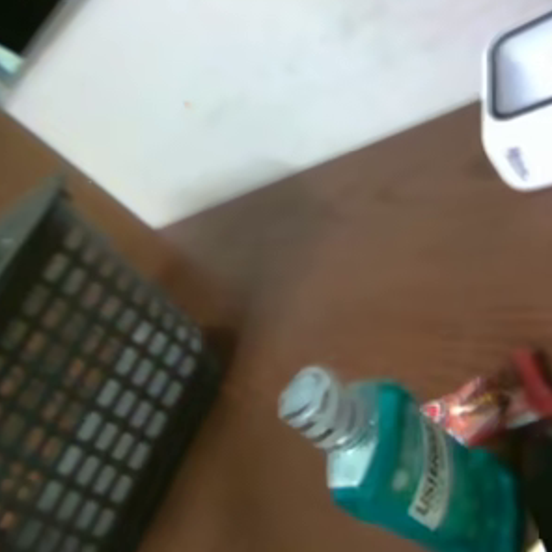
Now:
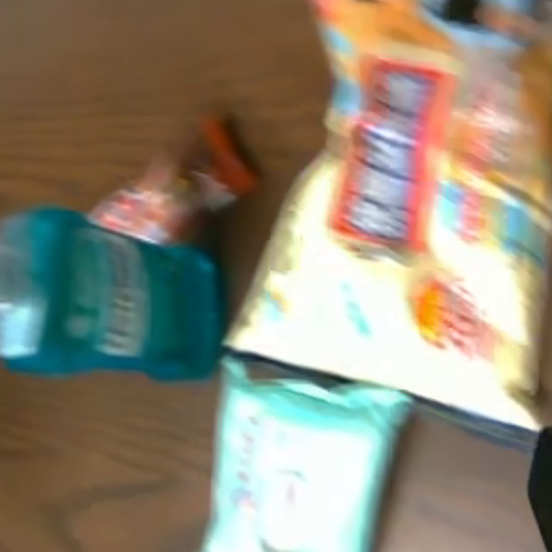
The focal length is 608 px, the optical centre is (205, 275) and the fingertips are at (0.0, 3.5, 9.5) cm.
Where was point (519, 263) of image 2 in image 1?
out of view
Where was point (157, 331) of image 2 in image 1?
[454, 514]
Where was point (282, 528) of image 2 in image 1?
out of view
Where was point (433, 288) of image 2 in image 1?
out of view
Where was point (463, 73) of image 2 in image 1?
out of view
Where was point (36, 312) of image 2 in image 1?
[368, 454]
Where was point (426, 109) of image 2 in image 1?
out of view
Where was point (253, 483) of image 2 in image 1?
out of view
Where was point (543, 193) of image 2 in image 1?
out of view
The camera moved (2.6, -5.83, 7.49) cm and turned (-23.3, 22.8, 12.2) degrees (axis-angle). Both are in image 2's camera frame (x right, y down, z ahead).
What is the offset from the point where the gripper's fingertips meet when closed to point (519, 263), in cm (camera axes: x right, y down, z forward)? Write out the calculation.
Same point in image 1: out of view, so can't triangulate
Depth ≈ 24.3 cm
Right of the camera ≈ 12.7 cm
Down from the camera ≈ -0.5 cm
Offset = (right, down, depth) - fingertips = (12.7, -0.5, 24.3) - (0.0, 3.5, 9.5) = (12.7, -4.0, 14.8) cm
Between the fingers? no
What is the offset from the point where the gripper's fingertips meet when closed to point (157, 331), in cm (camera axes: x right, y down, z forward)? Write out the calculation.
Same point in image 1: (454, 514)
Lens distortion: small
With the camera's turn undone = (454, 514) rotated by (23.3, -22.8, -12.2) degrees = (206, 221)
Parallax in y = 221 - 331 = -110 px
Pixels from centre = 221 - 275 = -54 px
Depth = (focal length × move down - pixels from centre × move ahead) / parallax = (608 × (-5.83) - (-54) × 7.49) / (-110) = (-3544.64 - (-404.46)) / (-110) = -3140.18 / (-110) = 28.5 cm
Right of the camera = (x - centre x) × depth / focal length = (157 - 205) × 28.5 / 608 = -2.2 cm
Down from the camera = (y - centre y) × depth / focal length = (331 - 275) × 28.5 / 608 = 2.6 cm
Offset = (right, down, depth) - fingertips = (-2.2, 2.6, 28.5) - (0.0, 3.5, 9.5) = (-2.2, -0.9, 19.0) cm
Between the fingers? no
